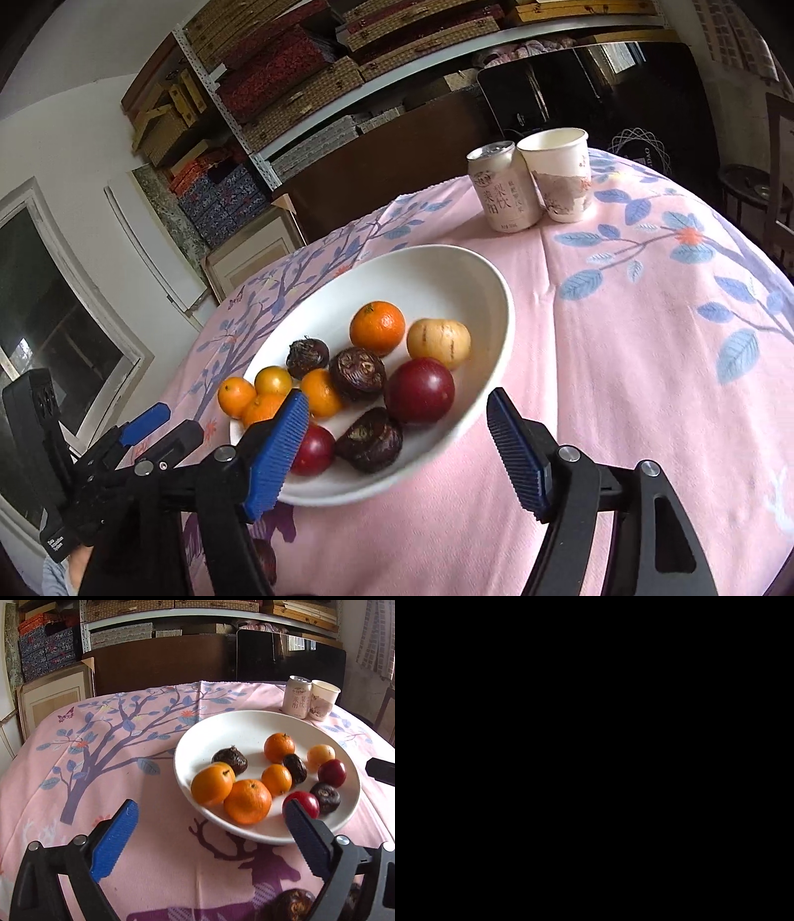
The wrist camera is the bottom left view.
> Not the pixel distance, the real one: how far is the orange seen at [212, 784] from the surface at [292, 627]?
147.4 cm.
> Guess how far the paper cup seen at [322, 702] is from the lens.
33.4 cm.
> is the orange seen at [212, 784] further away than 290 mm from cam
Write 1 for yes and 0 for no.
0
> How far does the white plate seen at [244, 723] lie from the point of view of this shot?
31.9 cm.
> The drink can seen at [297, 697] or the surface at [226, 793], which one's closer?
The surface at [226, 793].
